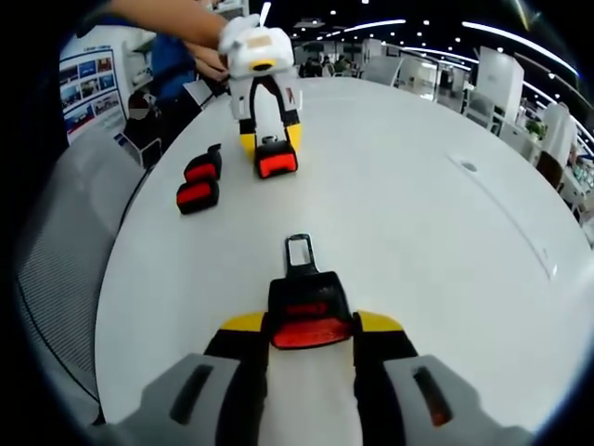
Estimate the distance between the camera and the point at (x=445, y=355). Answer: 3.7 in.
Please determine whether the point at (x=389, y=123) is closer to the camera than the point at (x=174, y=255). Answer yes or no. Answer: no
Along the viewing direction, how far away is the point at (x=175, y=255)? Answer: The camera is 6.8 in from the point at (x=175, y=255).
Which is closest to the camera between the point at (x=298, y=378) and the point at (x=355, y=179)? Answer: The point at (x=298, y=378) sits closer.
How far apart are the point at (x=298, y=378) and the point at (x=445, y=355) in real space, point to point? Answer: approx 4.3 in
I want to know how far the point at (x=225, y=333) is from the camera. Answer: The depth is 3.0 in.
How far is the point at (x=175, y=255) located from the point at (x=355, y=179)? Answer: Best guess: 8.9 in.
